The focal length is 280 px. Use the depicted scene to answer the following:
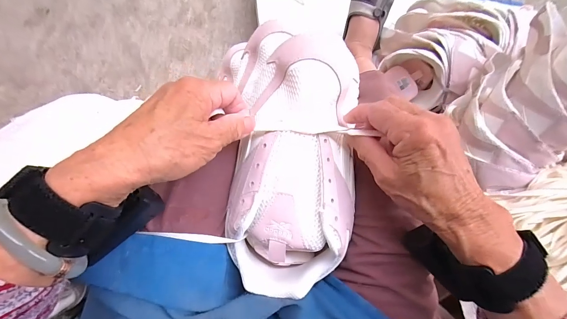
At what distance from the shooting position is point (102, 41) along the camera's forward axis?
2.220ft

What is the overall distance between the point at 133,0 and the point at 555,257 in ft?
3.158

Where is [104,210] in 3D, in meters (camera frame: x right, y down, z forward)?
(-0.110, 0.031, 0.174)

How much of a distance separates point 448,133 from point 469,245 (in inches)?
3.18

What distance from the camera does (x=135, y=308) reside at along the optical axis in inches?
9.33

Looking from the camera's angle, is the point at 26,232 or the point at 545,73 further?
the point at 545,73

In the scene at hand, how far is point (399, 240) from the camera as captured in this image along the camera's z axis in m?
0.275

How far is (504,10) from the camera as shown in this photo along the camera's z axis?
639 millimetres

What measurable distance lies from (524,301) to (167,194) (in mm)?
277

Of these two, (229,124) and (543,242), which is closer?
(229,124)

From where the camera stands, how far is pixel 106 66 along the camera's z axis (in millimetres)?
673

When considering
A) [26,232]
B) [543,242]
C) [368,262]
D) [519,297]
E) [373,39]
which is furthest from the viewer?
[373,39]

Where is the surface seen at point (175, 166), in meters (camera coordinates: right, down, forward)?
(-0.070, 0.004, 0.184)

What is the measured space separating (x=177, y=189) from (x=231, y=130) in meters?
0.081

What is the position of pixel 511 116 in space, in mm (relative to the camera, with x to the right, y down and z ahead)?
(348, -66, 433)

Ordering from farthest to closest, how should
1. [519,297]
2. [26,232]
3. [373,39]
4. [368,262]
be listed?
[373,39]
[368,262]
[519,297]
[26,232]

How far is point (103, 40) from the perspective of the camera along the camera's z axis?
0.678 metres

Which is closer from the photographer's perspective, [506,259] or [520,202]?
[506,259]

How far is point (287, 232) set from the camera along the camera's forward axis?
24.5cm

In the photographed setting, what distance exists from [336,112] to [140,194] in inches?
7.34

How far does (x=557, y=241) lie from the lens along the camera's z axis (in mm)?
388

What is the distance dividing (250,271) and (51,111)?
0.322m

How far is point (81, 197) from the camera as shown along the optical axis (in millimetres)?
157
